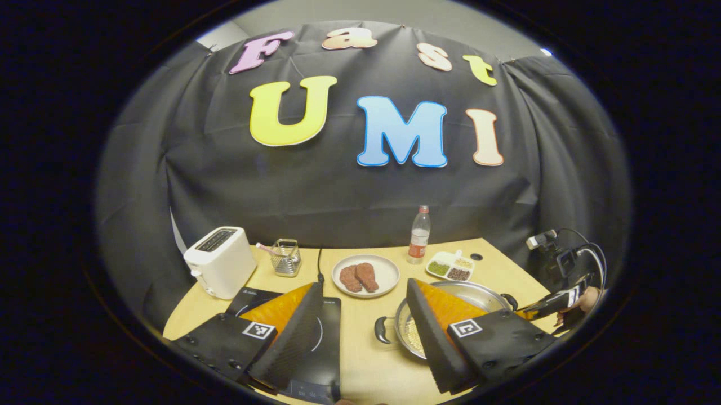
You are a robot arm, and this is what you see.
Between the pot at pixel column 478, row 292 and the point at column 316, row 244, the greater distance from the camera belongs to the point at column 316, row 244.
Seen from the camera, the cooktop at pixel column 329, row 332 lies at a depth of 271 mm.
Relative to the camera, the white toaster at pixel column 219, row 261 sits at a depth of 332 mm.
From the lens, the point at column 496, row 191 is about 625 mm away.
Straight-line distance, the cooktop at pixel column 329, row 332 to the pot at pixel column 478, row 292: 368 mm.
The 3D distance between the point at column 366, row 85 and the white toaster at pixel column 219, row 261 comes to 771 mm.
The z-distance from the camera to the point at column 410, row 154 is 589 mm.
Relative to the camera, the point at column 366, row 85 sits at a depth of 512 mm.
